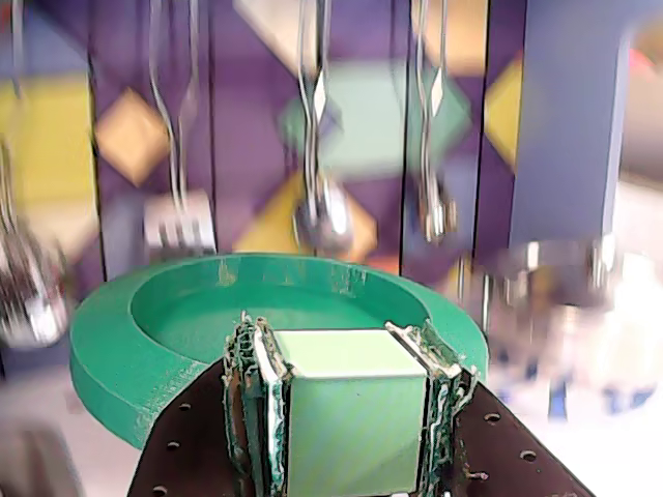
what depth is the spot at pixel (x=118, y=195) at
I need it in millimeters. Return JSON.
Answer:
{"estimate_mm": 295}
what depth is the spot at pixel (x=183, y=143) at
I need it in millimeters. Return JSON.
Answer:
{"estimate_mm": 305}
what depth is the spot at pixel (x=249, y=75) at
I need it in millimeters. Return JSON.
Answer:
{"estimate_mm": 311}
